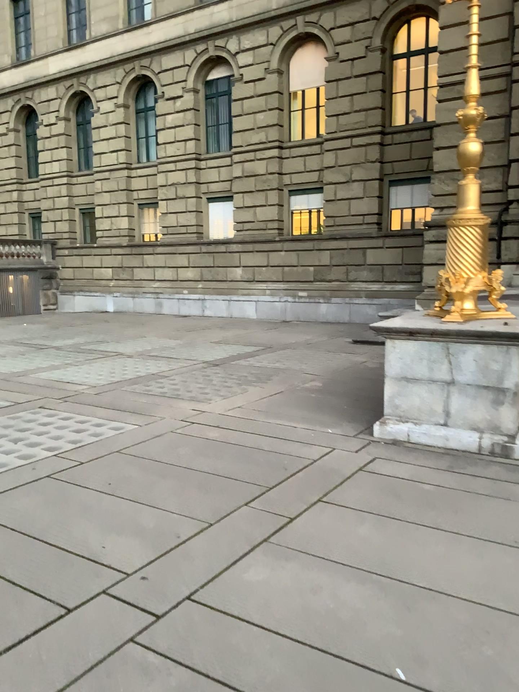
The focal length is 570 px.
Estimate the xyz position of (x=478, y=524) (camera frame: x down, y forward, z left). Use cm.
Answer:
(121, 372, -143)

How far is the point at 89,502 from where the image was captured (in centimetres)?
409

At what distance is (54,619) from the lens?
2732 millimetres

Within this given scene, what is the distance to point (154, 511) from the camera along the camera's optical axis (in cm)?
396

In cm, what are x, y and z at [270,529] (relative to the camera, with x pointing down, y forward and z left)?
(123, 368, -8)

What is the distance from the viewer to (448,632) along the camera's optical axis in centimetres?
263

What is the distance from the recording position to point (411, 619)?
274cm

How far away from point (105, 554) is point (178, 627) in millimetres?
870

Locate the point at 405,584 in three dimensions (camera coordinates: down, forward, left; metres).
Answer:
(1.30, 3.04, -0.78)

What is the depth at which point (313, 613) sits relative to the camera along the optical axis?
2.78 meters

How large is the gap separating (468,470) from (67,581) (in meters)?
3.17

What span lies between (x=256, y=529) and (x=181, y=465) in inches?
53.0

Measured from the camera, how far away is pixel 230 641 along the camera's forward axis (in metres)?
2.58

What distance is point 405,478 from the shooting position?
4516mm

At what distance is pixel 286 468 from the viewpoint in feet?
15.7
